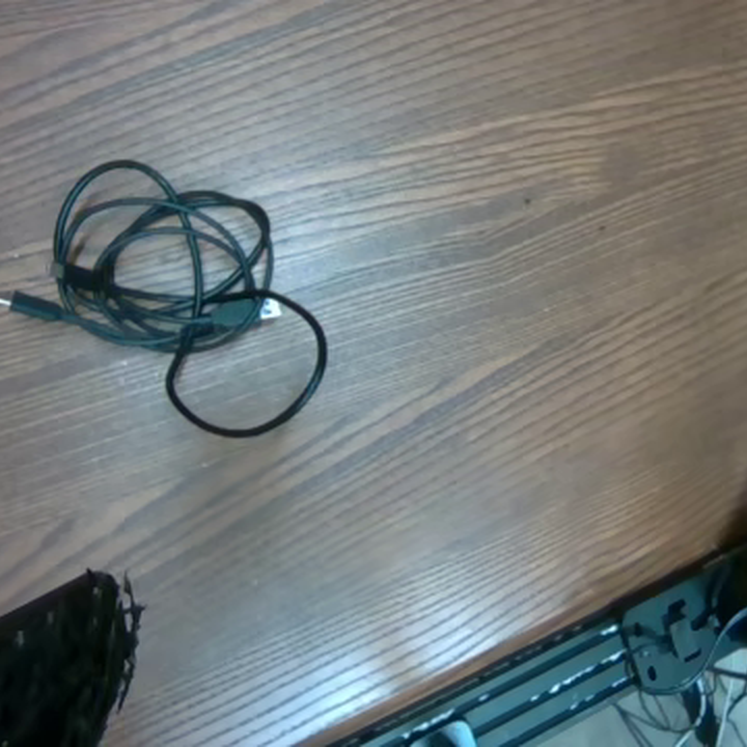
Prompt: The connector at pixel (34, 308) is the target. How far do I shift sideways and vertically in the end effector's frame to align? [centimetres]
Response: It's 25.3 cm to the left and 6.8 cm down.

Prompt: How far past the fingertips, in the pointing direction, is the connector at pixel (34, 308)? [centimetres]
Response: Approx. 30.4 cm.

